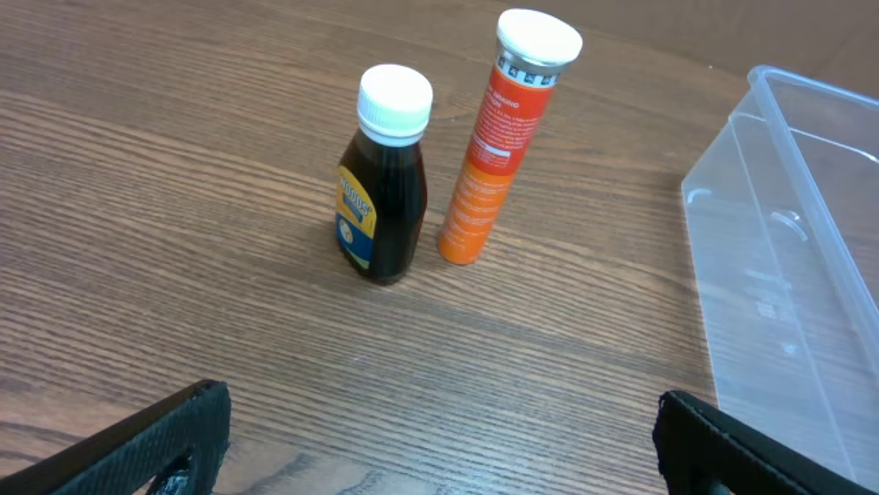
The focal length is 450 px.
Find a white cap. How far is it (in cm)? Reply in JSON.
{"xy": [536, 35], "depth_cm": 17.0}
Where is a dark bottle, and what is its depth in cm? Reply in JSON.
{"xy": [382, 184], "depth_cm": 19.9}
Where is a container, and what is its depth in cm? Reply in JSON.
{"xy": [783, 179], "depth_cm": 23.8}
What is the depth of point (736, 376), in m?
0.240
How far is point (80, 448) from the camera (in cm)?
6.3
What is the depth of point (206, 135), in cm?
29.6
